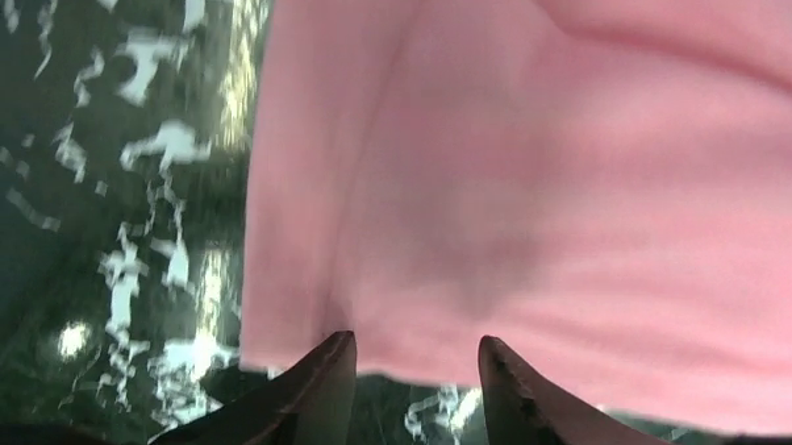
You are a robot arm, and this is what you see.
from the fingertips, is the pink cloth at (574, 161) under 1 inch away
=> Nope
